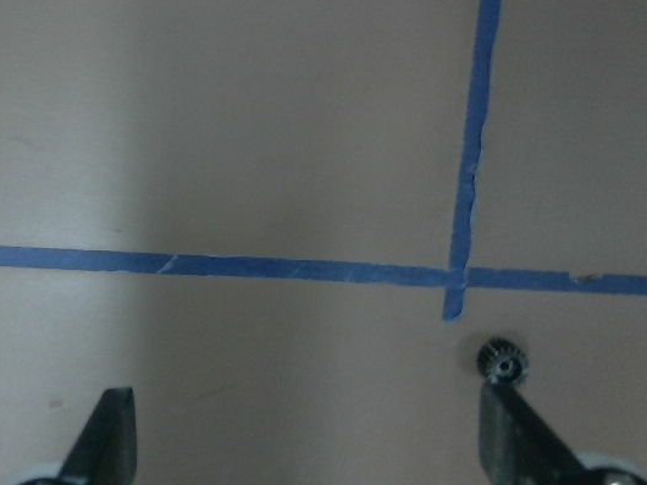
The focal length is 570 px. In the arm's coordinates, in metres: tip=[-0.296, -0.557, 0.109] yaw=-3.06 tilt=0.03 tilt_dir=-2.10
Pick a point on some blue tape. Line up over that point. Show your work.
Blue tape: at (460, 207)
Spot straight below the gripper: (283, 290)
Gap right in the picture: about 0.085 m
Gap up in the picture: about 0.039 m
Picture right, in the arm's axes = (cos(yaw), sin(yaw)) = (cos(-3.06), sin(-3.06)) = (-0.997, -0.082)
Picture up, in the arm's axes = (-sin(yaw), cos(yaw)) = (0.082, -0.997)
Move = gap right * picture right + gap up * picture up = 0.085 * (-0.997, -0.082) + 0.039 * (0.082, -0.997) = (-0.082, -0.046) m
Goal = tip + move = (-0.296, -0.557) + (-0.082, -0.046) = (-0.378, -0.603) m
Length of the move = sqrt((-0.082)^2 + (-0.046)^2) = 0.094 m
Lined up already (within 0.02 m)? 0.094 >= 0.02, so no
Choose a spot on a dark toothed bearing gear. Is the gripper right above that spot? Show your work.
Dark toothed bearing gear: at (502, 362)
Spot straight below the gripper: (283, 290)
Gap right in the picture: about 0.106 m
Gap up in the picture: about -0.037 m
Picture right, in the arm's axes = (cos(yaw), sin(yaw)) = (cos(-3.06), sin(-3.06)) = (-0.997, -0.082)
Picture up, in the arm's axes = (-sin(yaw), cos(yaw)) = (0.082, -0.997)
Move = gap right * picture right + gap up * picture up = 0.106 * (-0.997, -0.082) + (-0.037) * (0.082, -0.997) = (-0.109, 0.028) m
Goal = tip + move = (-0.296, -0.557) + (-0.109, 0.028) = (-0.405, -0.529) m
Length of the move = sqrt((-0.109)^2 + 0.028^2) = 0.113 m
Lined up (within 0.02 m)? 0.113 >= 0.02, so no
